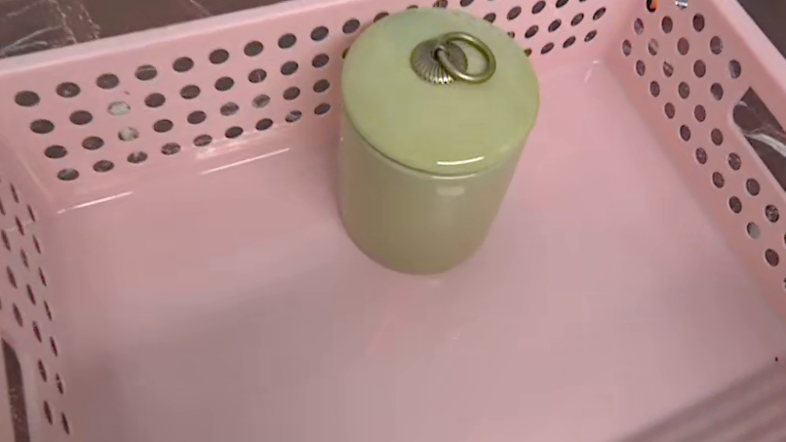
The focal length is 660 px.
Along its longest axis, the tea canister measures 4.3 in.
The real width of the tea canister is roughly 2.7 in.
The tea canister has a depth from the camera of 9.8 in.
